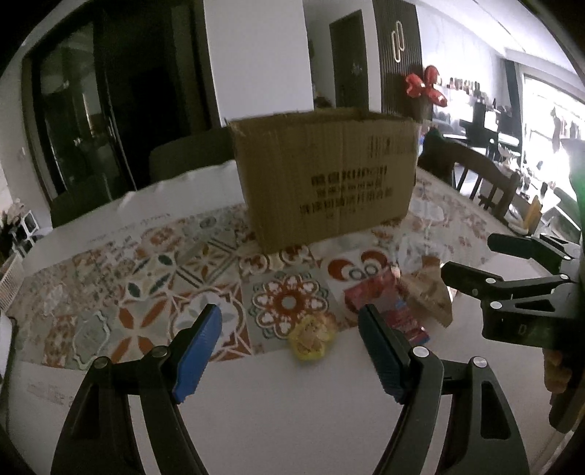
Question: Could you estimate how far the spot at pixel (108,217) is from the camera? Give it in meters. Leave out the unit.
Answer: 0.467

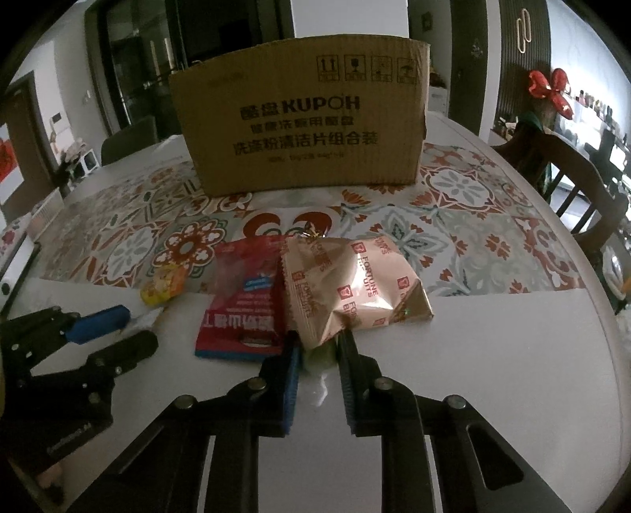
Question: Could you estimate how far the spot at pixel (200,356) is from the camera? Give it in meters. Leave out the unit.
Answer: 0.127

